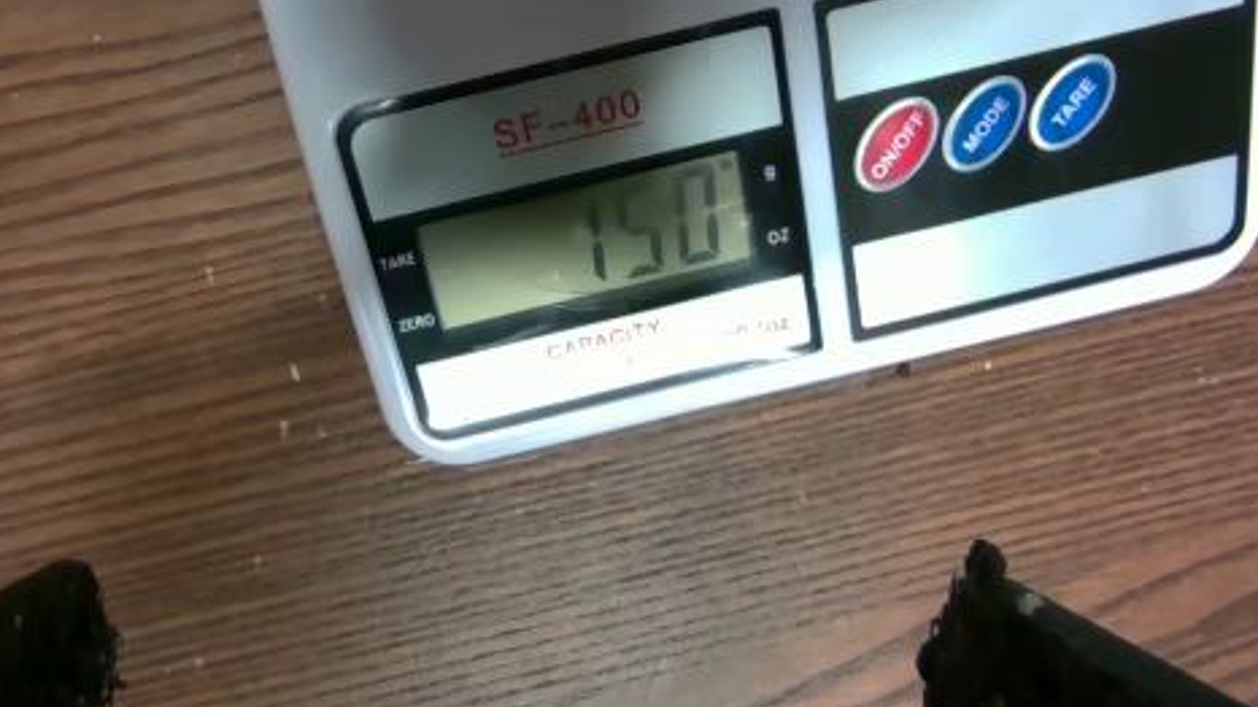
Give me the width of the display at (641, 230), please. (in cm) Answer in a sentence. The display at (641, 230) is roughly 1.7 cm across.
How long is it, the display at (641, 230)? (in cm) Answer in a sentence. At full length, the display at (641, 230) measures close to 5.1 cm.
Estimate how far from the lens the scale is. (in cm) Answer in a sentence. Seen from the camera, the scale lies at a depth of 13.7 cm.
